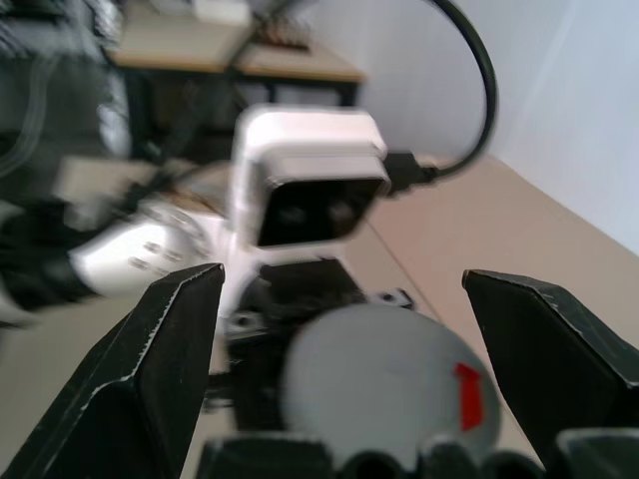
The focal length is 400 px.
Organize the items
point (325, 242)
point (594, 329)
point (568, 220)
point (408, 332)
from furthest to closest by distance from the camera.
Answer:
1. point (568, 220)
2. point (325, 242)
3. point (408, 332)
4. point (594, 329)

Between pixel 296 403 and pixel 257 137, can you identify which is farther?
pixel 257 137

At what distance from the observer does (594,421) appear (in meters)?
0.06

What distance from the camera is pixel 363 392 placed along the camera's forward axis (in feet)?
0.27

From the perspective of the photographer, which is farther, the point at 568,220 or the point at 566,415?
the point at 568,220

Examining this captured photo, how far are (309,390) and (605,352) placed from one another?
5.4 centimetres

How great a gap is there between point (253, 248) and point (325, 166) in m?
0.04

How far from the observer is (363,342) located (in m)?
0.09

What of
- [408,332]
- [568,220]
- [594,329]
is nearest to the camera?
[594,329]

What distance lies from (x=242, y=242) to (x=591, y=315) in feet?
0.37

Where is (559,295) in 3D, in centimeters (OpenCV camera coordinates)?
(4.6, 1.1, 7.3)

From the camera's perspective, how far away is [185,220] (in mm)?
222

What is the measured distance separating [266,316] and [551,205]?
718 millimetres

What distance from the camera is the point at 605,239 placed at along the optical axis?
617 mm

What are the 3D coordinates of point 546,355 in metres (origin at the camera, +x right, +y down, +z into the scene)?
(0.042, 0.021, 0.071)

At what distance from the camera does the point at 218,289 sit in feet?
0.31

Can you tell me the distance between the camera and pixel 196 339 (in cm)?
7.9

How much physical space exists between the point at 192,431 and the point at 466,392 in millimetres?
60

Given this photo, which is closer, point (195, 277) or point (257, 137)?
point (195, 277)

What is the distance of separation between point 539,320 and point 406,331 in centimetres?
3.2

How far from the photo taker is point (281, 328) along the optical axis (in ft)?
0.43

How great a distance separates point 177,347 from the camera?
70 mm

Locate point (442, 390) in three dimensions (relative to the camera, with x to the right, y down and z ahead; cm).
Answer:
(2.9, 3.4, 8.8)
